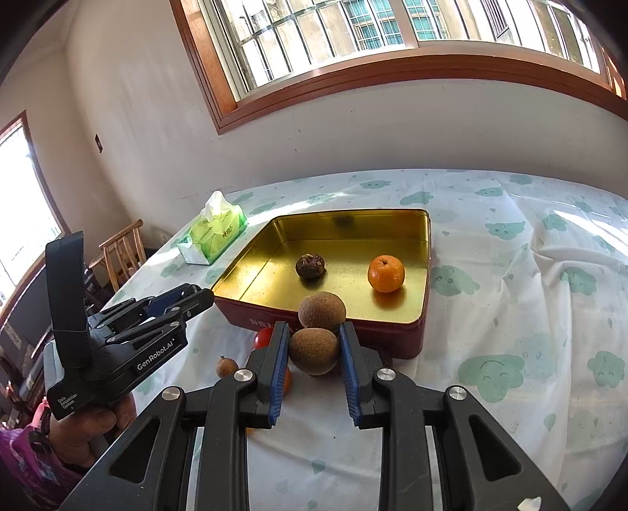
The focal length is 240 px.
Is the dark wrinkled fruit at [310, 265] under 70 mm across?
Yes.
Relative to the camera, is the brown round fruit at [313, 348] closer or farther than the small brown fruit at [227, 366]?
Closer.
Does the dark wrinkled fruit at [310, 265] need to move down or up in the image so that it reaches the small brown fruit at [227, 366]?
Down.
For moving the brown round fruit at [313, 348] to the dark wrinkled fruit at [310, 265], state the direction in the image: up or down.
Up.
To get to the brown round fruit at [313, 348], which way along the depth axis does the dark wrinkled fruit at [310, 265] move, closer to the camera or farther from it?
Closer.
